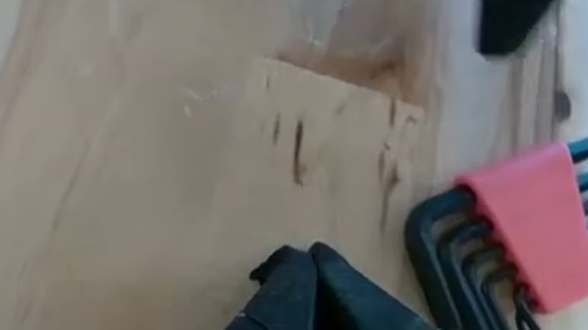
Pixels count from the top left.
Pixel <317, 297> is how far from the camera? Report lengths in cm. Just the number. 8.6
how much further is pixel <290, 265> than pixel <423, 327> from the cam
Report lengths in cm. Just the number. 2.5
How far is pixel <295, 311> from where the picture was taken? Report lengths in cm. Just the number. 7.6
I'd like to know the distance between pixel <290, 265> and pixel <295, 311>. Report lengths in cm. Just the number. 2.1
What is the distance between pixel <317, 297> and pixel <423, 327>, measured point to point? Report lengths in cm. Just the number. 2.0
